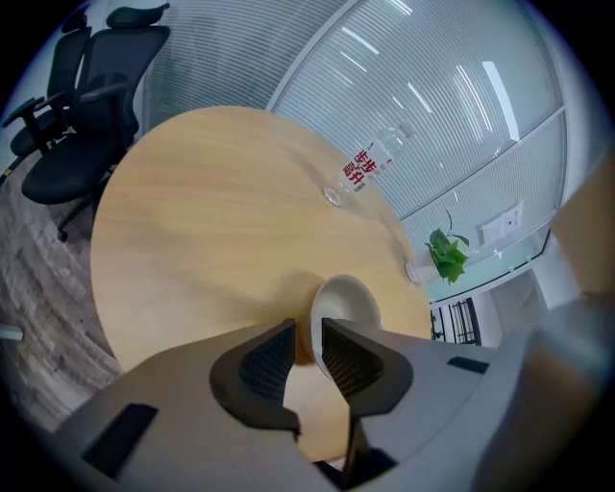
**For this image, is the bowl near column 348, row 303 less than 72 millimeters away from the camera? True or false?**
false

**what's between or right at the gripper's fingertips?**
a whitish cup or bowl

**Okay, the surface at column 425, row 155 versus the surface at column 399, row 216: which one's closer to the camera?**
It looks like the surface at column 425, row 155 is nearer.

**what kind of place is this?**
it looks like an office, with a light wood table beside a glass partition with blinds.

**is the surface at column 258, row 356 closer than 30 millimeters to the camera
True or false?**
false

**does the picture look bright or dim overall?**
bright, except the dark corners

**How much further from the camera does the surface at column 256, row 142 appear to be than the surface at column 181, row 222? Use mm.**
Depth difference is 146 millimeters.

